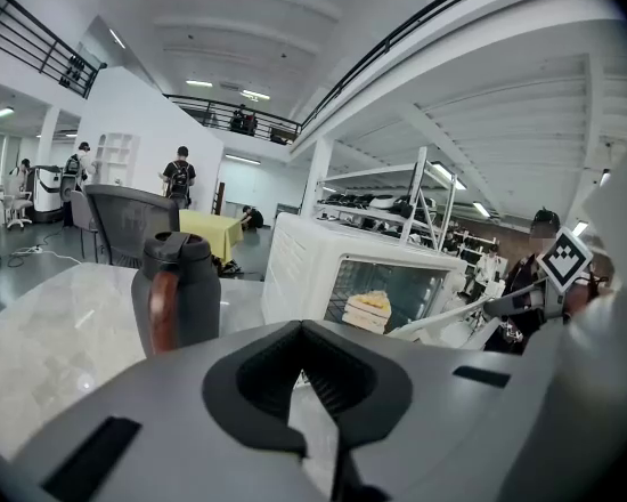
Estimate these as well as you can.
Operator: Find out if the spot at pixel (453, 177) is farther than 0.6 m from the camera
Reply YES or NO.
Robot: YES
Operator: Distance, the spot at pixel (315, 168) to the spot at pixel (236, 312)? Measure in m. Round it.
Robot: roughly 2.84 m
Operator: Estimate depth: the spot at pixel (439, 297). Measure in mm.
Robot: Maybe 356 mm.
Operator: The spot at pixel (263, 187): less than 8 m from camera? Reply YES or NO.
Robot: YES
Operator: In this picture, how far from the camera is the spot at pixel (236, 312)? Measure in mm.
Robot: It's roughly 411 mm from the lens.
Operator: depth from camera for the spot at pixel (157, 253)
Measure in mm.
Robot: Somewhere near 151 mm.
